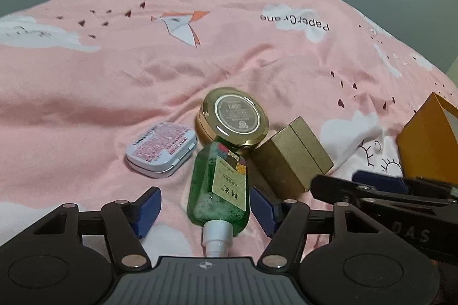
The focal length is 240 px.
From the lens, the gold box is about 20 cm away.
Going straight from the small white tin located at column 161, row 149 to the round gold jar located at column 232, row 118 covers 8 cm.
